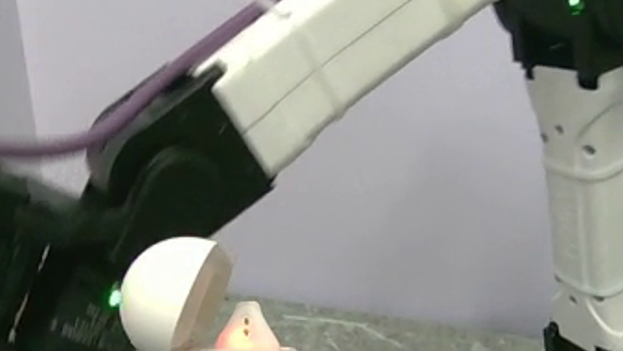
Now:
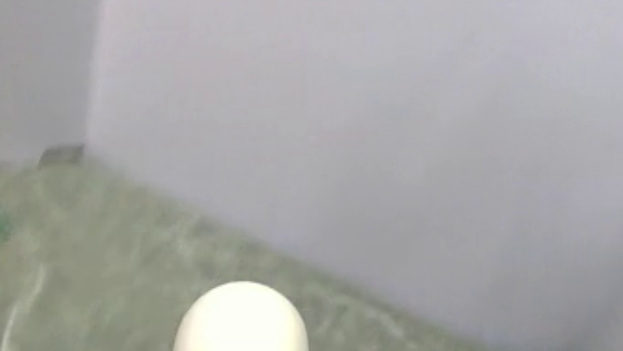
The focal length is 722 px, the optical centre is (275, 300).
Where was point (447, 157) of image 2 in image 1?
[375, 163]
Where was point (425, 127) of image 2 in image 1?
[347, 143]
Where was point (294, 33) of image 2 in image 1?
hidden
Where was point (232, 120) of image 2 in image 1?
hidden
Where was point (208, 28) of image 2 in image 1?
hidden
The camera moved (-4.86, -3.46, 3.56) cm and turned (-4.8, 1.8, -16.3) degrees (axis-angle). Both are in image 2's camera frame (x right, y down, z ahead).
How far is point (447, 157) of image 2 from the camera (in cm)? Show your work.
In image 1: (375, 163)
Lens distortion: small
With the camera's turn undone = (375, 163) rotated by (4.8, -1.8, 16.3) degrees = (397, 132)
Shift in x = 397 - 447 = -50 px
Pixels from centre = 397 - 275 = 122 px
Depth = (focal length * move right - pixels from centre * move ahead) / shift = (722 * (-4.86) - 122 * 3.56) / (-50) = (-3508.92 - 434.32) / (-50) = -3943.24 / (-50) = 78.9 cm
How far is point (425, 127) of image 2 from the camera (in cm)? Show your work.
In image 1: (347, 143)
Lens distortion: small
With the camera's turn undone = (347, 143) rotated by (4.8, -1.8, 16.3) degrees = (376, 104)
Shift in x = 376 - 425 = -49 px
Pixels from centre = 376 - 275 = 101 px
Depth = (focal length * move right - pixels from centre * move ahead) / shift = (722 * (-4.86) - 101 * 3.56) / (-49) = (-3508.92 - 359.56) / (-49) = -3868.48 / (-49) = 78.9 cm
